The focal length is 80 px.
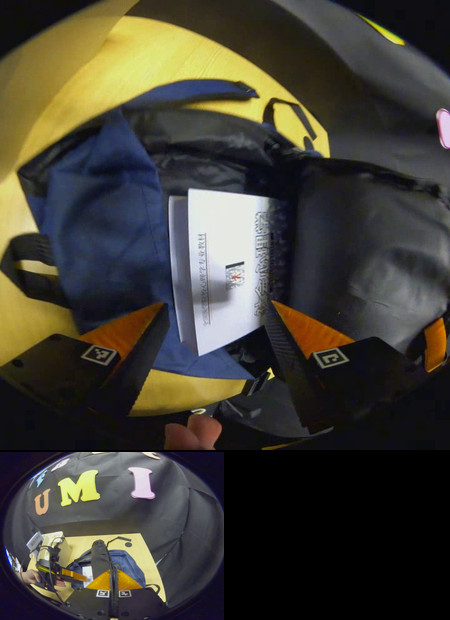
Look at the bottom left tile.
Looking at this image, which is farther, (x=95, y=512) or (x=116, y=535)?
(x=116, y=535)

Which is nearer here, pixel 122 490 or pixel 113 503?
pixel 122 490

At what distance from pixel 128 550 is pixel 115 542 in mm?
139

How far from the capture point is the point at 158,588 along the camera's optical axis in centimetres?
25.6

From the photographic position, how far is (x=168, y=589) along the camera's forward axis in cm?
47.4

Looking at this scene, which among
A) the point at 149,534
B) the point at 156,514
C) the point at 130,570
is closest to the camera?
the point at 130,570

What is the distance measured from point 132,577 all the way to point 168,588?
73.3cm

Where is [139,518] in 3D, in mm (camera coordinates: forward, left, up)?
(564, -216, 157)

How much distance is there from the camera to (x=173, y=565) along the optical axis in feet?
1.829

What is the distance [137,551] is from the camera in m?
0.522

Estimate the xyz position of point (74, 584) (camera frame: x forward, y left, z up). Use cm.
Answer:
(29.7, 20.5, -28.8)

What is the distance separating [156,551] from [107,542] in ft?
1.757

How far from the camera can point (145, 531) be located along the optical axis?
0.627 meters

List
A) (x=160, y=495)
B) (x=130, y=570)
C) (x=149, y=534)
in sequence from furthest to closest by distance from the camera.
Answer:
(x=149, y=534)
(x=160, y=495)
(x=130, y=570)

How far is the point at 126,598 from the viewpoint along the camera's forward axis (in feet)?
0.169

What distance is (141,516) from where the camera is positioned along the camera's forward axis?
544 mm

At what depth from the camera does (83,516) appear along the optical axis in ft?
1.890

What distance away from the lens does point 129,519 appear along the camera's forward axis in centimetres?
58.2

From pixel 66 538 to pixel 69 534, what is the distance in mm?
75

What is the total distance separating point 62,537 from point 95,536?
32.5 centimetres

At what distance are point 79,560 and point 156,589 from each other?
492mm

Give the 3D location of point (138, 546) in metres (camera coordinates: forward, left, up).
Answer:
(0.571, -0.209, -0.084)
